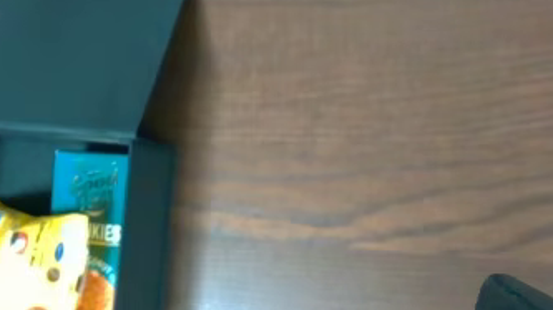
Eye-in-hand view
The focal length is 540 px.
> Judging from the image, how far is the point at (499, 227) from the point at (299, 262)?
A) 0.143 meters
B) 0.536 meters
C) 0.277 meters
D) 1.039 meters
A) 0.143 meters
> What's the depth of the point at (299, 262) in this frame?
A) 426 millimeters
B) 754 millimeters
A) 426 millimeters
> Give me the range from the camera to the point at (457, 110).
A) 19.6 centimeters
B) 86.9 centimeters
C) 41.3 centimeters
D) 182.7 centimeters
C) 41.3 centimeters
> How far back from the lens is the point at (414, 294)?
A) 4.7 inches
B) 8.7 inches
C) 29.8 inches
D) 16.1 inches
D) 16.1 inches
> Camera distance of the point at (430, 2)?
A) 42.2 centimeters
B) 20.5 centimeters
A) 42.2 centimeters
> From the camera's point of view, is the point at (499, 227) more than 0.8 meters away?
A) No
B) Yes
A) No
